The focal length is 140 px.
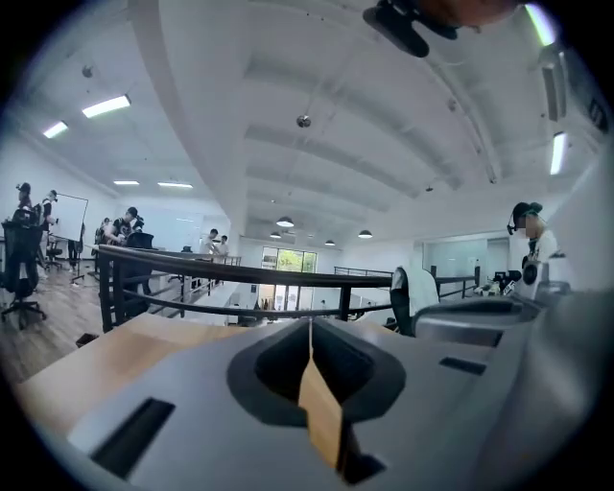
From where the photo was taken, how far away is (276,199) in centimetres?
515.0

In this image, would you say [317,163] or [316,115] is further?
[317,163]

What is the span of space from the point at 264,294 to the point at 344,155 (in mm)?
7347

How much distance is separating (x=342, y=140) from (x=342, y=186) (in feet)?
6.18

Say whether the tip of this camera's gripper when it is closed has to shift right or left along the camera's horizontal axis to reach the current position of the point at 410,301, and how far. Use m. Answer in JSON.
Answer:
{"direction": "right", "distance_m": 0.612}

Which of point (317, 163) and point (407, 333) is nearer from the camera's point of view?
point (407, 333)

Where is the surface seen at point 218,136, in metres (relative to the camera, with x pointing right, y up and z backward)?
(-1.293, 1.580, -1.587)

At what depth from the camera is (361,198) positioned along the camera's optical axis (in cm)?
483.2

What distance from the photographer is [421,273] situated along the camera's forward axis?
0.84 metres

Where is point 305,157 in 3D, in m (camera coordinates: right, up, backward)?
(-0.068, 2.239, -3.322)

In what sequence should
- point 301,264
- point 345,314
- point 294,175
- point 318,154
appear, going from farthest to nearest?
1. point 301,264
2. point 294,175
3. point 318,154
4. point 345,314

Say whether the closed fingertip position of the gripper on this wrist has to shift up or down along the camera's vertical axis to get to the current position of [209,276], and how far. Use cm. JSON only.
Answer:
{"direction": "down", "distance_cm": 9.9}

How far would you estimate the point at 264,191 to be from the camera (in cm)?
485.3

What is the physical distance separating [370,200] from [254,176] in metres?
4.01

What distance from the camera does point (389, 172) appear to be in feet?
11.22

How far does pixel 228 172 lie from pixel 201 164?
1.22 metres

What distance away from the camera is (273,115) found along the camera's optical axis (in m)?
2.17

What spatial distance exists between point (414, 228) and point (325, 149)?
404.4 centimetres

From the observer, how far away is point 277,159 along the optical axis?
3.46m

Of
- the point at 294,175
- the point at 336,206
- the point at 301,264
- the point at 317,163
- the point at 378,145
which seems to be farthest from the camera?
the point at 301,264

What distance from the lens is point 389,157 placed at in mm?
2902

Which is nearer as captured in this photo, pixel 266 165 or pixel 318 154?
pixel 318 154

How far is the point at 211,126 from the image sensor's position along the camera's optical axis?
4.196 ft

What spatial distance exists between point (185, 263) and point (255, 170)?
4.18 m

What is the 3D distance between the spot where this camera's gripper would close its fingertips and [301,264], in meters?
6.32

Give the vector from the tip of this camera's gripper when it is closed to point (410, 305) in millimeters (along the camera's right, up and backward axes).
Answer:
(609, -306, -626)

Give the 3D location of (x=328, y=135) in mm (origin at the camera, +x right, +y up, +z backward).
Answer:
(428, 2337, -2605)
